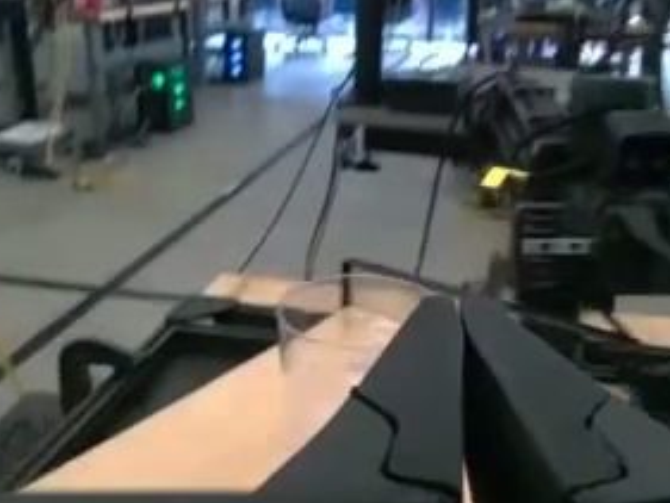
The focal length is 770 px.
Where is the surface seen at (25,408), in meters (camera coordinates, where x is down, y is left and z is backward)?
(0.228, 0.451, -1.174)

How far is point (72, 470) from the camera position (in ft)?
1.230

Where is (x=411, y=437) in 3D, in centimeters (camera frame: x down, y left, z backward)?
(1.6, -0.7, -6.7)

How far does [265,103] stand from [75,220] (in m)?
2.332

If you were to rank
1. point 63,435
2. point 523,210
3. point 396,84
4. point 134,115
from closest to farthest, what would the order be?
point 523,210 < point 63,435 < point 396,84 < point 134,115

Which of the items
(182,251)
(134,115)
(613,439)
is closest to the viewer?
(613,439)

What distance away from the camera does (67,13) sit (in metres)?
4.715

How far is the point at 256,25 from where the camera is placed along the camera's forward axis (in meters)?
5.614

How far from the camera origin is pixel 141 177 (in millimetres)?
4211

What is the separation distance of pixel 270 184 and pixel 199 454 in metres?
3.756

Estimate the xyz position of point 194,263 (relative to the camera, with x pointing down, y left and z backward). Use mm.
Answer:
(43, 552, -3120)

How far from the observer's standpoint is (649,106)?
0.547 meters

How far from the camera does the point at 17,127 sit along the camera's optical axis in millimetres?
4673

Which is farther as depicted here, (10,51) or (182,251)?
(10,51)

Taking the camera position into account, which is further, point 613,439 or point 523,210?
point 523,210

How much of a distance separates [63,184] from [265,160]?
1.102 metres

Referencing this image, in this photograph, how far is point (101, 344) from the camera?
0.709m

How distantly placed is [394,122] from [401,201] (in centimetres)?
223.9

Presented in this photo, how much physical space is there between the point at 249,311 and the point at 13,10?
4416 mm

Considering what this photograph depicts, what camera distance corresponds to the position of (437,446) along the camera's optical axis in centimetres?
6.5

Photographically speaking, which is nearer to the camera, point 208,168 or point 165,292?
point 165,292

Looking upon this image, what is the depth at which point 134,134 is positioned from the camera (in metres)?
5.052

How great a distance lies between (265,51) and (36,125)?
1816mm
